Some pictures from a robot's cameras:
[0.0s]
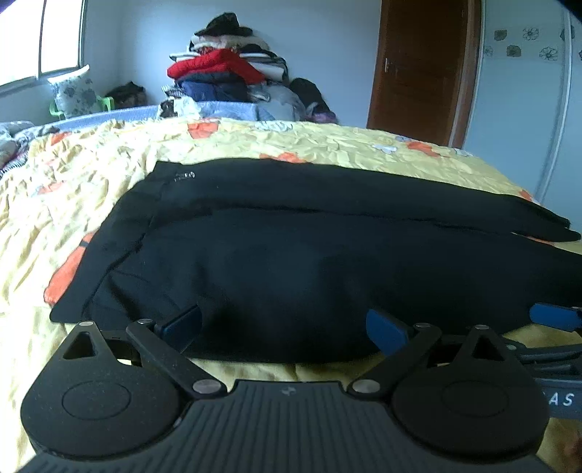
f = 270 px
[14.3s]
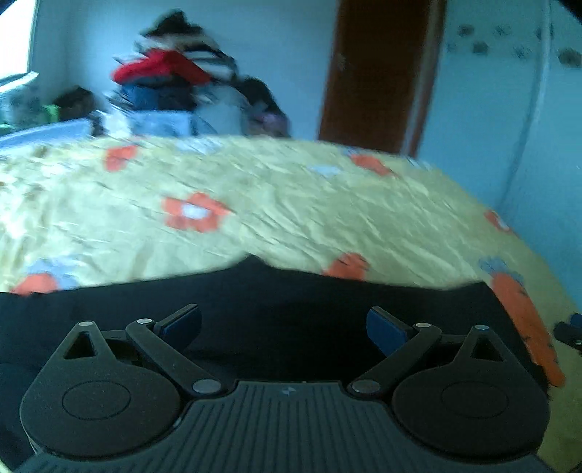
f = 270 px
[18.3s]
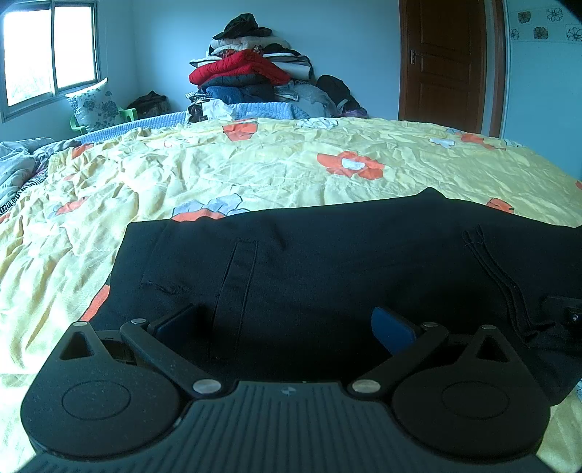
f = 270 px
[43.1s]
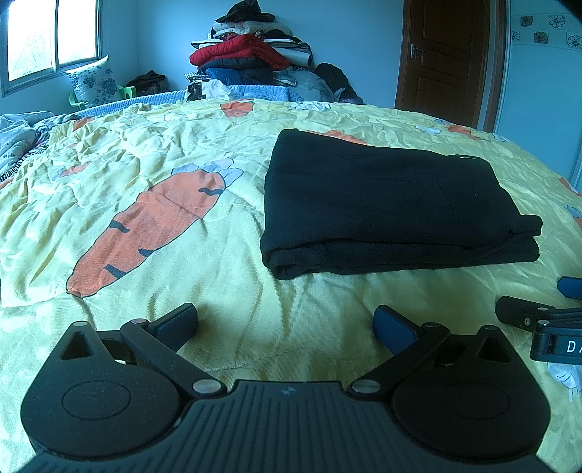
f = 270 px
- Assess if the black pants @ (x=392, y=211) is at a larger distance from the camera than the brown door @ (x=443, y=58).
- nope
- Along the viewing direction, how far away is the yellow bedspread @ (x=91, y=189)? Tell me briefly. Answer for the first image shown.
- Its depth is about 1.1 feet.
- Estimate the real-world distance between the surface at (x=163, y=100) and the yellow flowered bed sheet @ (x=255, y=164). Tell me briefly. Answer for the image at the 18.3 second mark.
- 8.7 feet
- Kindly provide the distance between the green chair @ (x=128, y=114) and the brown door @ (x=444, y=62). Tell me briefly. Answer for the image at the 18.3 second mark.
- Around 9.3 feet, point to point.
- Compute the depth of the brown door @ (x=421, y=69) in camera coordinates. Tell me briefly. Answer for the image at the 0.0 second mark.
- Approximately 6.5 feet.
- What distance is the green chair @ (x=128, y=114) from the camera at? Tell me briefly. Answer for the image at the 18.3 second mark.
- Depth: 5.8 feet.
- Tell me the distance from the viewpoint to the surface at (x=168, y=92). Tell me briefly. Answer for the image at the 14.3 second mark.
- Its depth is about 4.7 feet.
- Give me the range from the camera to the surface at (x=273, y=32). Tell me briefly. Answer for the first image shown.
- Approximately 6.4 feet.
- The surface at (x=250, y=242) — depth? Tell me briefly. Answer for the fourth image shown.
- Roughly 0.7 feet from the viewpoint.
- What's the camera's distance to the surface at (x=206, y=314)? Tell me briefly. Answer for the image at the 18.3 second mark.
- 0.5 feet, roughly.
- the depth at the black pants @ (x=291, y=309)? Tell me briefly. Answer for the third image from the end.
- Looks like 0.7 feet.
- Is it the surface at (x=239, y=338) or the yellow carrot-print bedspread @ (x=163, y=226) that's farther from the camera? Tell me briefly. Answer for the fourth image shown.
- the yellow carrot-print bedspread @ (x=163, y=226)
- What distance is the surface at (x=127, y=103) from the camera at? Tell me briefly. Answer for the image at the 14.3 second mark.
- 4.5 feet, roughly.
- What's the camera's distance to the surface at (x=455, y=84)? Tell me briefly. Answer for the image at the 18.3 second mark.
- I'd estimate 6.1 feet.
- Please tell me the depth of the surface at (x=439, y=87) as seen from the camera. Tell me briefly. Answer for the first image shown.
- I'd say 6.7 feet.
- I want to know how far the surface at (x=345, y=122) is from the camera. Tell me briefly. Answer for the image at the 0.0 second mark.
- 7.9 feet or so.
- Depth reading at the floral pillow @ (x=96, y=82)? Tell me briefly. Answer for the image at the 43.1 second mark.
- It's about 4.8 feet away.
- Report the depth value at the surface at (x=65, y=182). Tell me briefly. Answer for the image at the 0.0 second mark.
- I'd say 1.1 feet.
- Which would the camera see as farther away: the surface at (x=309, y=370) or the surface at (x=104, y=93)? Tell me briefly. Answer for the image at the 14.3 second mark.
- The surface at (x=104, y=93) is further away.
